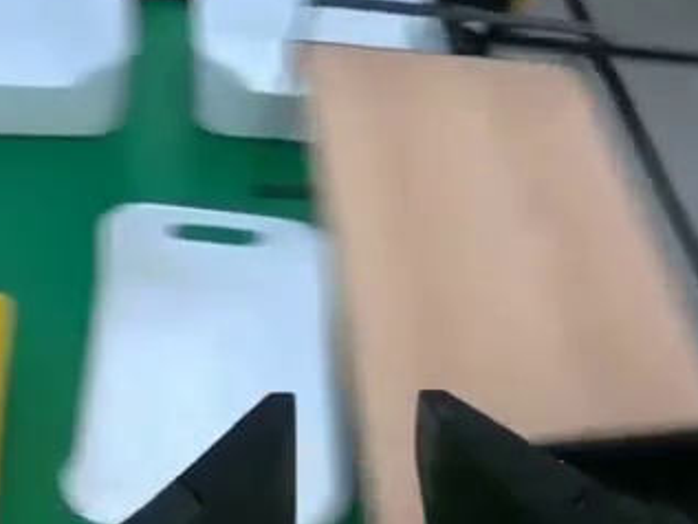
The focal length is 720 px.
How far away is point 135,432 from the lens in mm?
409

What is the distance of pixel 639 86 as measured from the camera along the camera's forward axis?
2.192 m

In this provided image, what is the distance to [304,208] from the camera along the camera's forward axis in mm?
557

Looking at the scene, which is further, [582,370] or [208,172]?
[208,172]

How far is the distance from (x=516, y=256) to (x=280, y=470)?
0.311 meters

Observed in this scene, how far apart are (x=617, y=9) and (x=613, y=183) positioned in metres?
2.236

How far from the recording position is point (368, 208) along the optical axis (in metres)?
0.365

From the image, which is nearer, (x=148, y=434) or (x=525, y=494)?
(x=525, y=494)

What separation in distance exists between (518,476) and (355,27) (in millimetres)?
561

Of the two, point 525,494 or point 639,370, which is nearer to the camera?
point 525,494

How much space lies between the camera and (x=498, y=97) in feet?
1.451

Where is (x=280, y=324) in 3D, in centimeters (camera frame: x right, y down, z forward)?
(-4.8, 4.4, 48.7)

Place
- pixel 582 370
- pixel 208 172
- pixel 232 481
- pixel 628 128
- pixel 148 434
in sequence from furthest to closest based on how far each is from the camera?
pixel 628 128
pixel 208 172
pixel 148 434
pixel 582 370
pixel 232 481

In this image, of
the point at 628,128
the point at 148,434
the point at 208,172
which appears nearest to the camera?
the point at 148,434

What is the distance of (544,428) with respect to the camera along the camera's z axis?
1.060 ft

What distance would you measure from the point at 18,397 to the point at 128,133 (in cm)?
22.9

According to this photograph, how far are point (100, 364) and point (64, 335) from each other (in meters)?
0.049

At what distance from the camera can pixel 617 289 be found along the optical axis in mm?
379

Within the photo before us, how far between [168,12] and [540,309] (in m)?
0.451

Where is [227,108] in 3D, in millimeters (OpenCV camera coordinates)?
(-94, -117, 545)

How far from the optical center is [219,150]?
564mm

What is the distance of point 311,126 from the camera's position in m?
0.402

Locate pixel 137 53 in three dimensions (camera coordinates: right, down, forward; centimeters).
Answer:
(-18.1, -17.7, 59.7)
